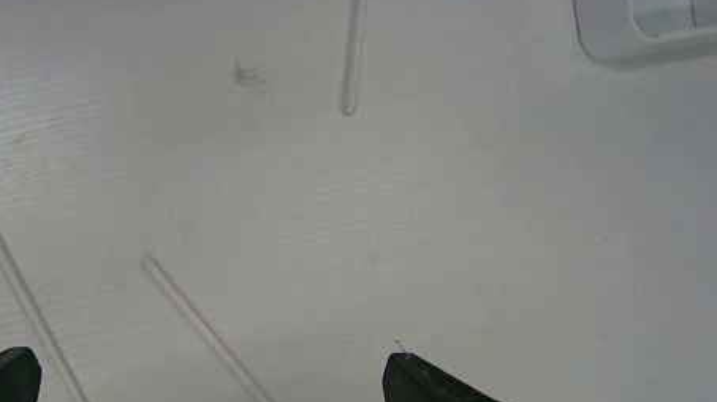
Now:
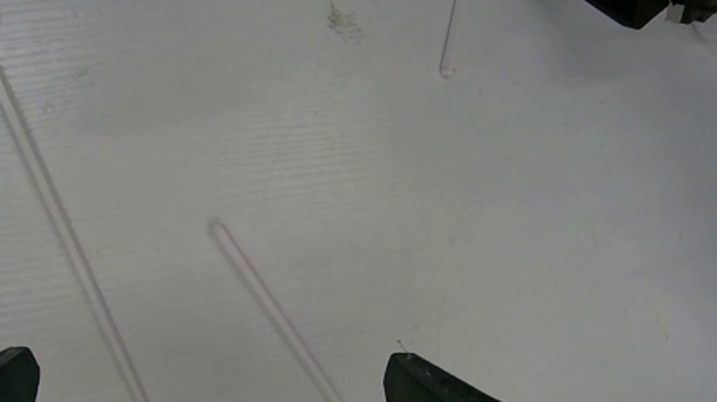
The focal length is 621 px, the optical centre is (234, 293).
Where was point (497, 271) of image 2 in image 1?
[422, 285]
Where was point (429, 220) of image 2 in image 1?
[349, 243]
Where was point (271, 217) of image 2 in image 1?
[198, 250]
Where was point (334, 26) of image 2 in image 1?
[240, 80]
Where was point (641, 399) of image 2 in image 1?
[590, 400]
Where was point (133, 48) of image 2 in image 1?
[63, 115]
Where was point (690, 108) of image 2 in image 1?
[595, 122]
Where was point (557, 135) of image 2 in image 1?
[465, 156]
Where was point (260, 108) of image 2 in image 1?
[179, 156]
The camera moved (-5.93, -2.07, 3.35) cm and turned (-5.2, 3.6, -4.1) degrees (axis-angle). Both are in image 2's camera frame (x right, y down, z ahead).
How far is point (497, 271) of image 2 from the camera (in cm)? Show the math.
Match in image 1: (422, 285)
Lens distortion: small
Without the rotation = (422, 285) rotated by (5.2, -3.6, 4.1) degrees = (383, 241)
Disparity in x = 383 - 497 = -114 px
Pixels from centre = 383 - 234 = 149 px
Depth = (focal length * move right - pixels from centre * move ahead) / disparity = (621 * (-5.93) - 149 * 3.35) / (-114) = (-3682.53 - 499.15) / (-114) = -4181.68 / (-114) = 36.7 cm
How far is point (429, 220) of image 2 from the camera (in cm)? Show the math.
Match in image 1: (349, 243)
Lens distortion: small
Without the rotation = (349, 243) rotated by (5.2, -3.6, 4.1) degrees = (315, 194)
Disparity in x = 315 - 429 = -114 px
Pixels from centre = 315 - 234 = 81 px
Depth = (focal length * move right - pixels from centre * move ahead) / disparity = (621 * (-5.93) - 81 * 3.35) / (-114) = (-3682.53 - 271.35) / (-114) = -3953.88 / (-114) = 34.7 cm
